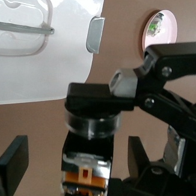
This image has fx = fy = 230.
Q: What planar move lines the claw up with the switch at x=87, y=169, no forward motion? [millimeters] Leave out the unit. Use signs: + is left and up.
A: -7, -5
